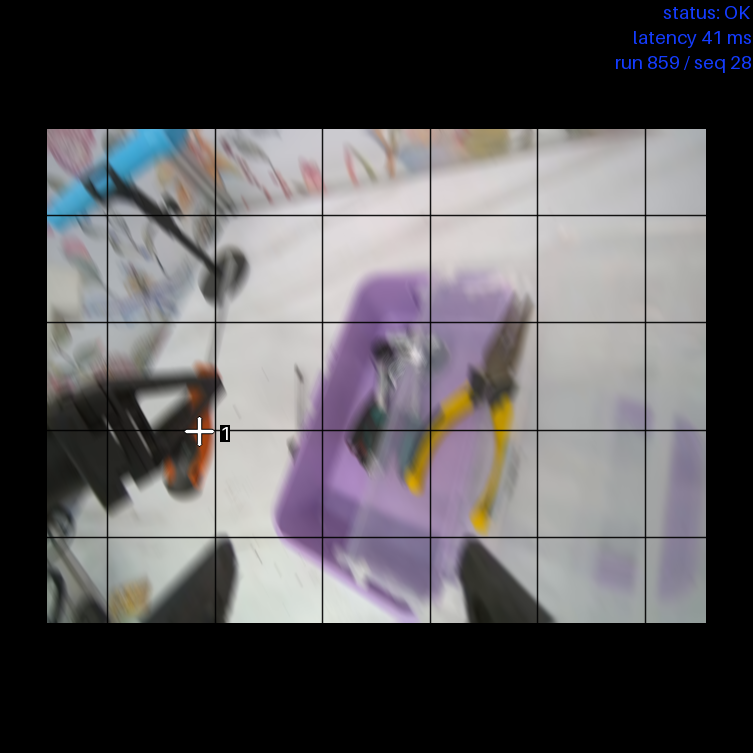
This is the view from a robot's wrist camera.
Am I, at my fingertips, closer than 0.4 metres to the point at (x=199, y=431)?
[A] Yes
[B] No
A
